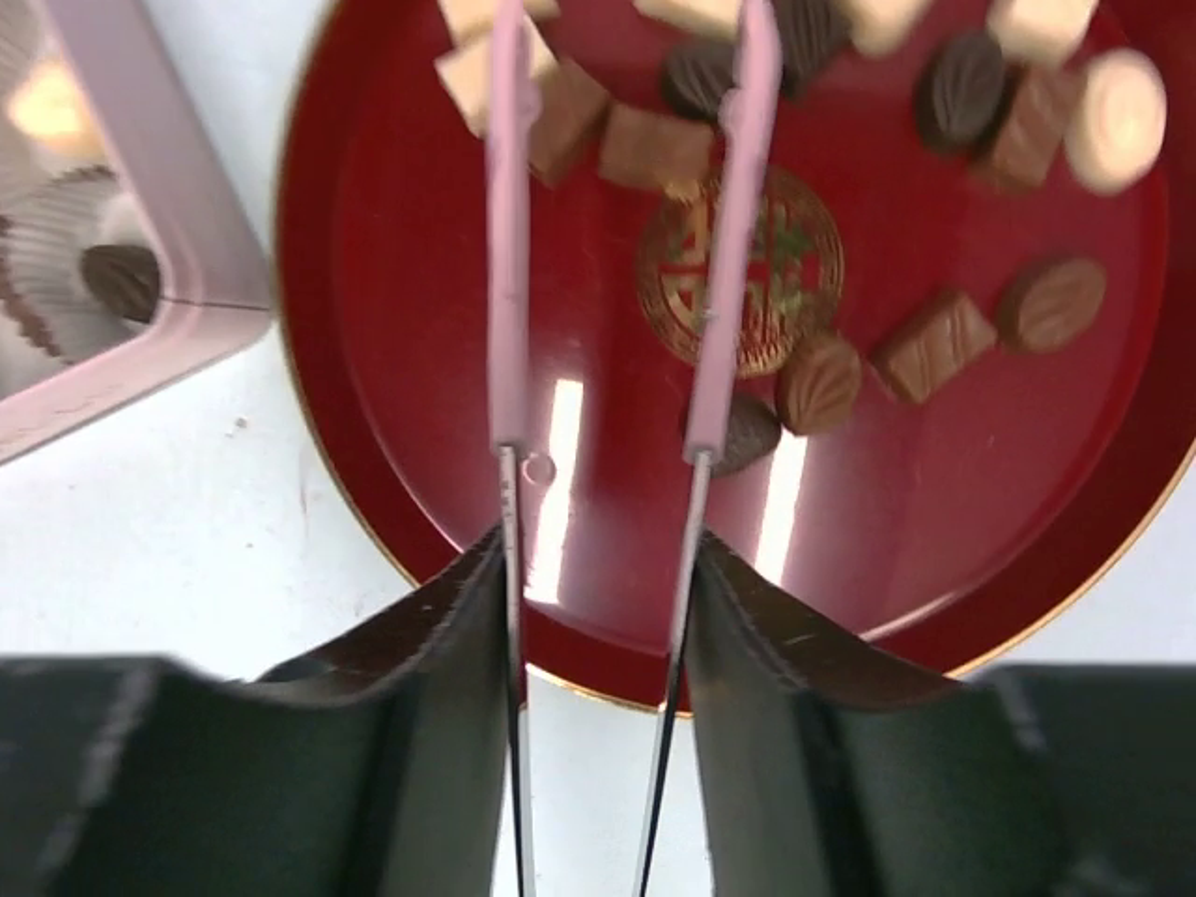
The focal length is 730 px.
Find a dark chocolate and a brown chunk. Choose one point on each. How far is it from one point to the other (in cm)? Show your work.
Dark chocolate: at (961, 88), depth ≈ 22.1 cm
Brown chunk: at (574, 103), depth ≈ 22.7 cm
Difference across the image ≈ 11.9 cm
Depth difference = 22.7 - 22.1 = 0.6 cm
Total distance = √(difference across the image² + depth difference²) = √(11.9² + 0.6²) = 11.9 cm
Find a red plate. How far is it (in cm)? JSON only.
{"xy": [940, 524], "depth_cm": 25.4}
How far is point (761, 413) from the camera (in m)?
0.241
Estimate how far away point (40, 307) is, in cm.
23.5
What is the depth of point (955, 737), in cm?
4.0
